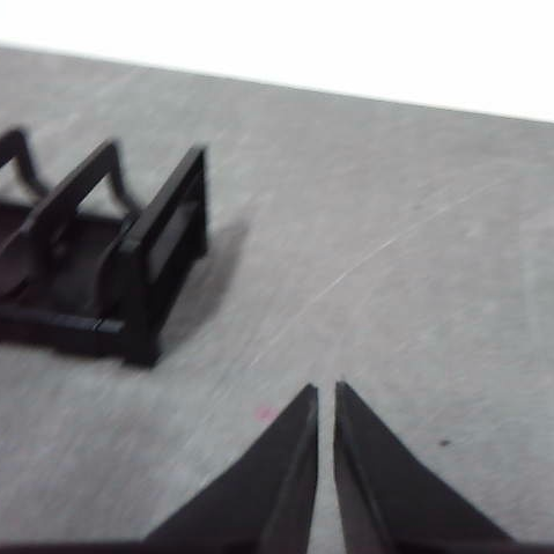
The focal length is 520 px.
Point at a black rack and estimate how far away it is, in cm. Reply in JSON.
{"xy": [44, 272], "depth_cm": 24.8}
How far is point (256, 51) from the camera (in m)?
0.672
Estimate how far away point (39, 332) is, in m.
0.269
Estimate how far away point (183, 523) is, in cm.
7.0
